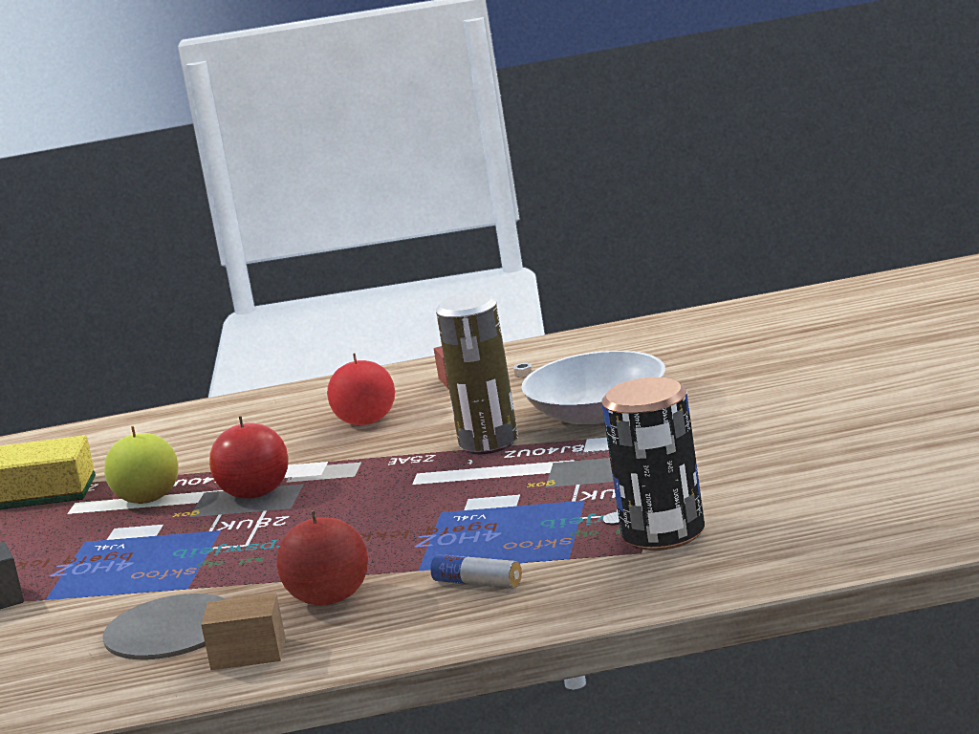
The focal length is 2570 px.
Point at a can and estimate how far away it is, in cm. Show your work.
Location: (477, 373)
Edges: (464, 293), (490, 452)
Size in pixels = sqrt((490 - 464)^2 + (452 - 293)^2) = 161 px
Physical size ≈ 14.1 cm
Depth = focal length * physical size / size in pixels = 2570 * 14.1 / 161 = 225.1 cm
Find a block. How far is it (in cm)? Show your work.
Location: (243, 632)
Edges: (203, 636), (282, 626)
Size in pixels = sqrt((282 - 203)^2 + (636 - 626)^2) = 80 px
Physical size ≈ 5.9 cm
Depth = focal length * physical size / size in pixels = 2570 * 5.9 / 80 = 189.5 cm
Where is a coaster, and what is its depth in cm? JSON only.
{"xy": [159, 628], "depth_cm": 199.6}
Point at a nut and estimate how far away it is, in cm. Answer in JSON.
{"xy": [523, 370], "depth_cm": 240.4}
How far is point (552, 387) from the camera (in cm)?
232.3
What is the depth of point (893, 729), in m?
3.158
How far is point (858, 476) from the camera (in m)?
2.075
